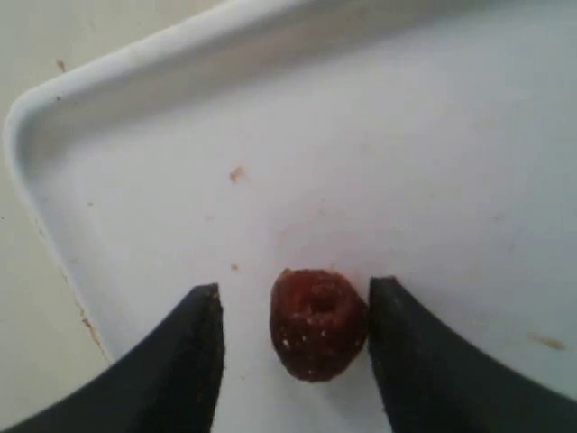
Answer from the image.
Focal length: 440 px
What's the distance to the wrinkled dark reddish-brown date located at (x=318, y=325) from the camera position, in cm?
11.2 centimeters
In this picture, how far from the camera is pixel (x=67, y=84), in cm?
13.9 centimeters
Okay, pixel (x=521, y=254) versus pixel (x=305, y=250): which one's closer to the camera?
Pixel (x=521, y=254)
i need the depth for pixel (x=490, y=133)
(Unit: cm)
9.9 centimeters
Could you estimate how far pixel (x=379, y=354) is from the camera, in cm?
10.8 centimeters
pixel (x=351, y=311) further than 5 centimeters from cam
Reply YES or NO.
YES
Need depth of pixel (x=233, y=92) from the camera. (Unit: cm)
12.2 centimeters
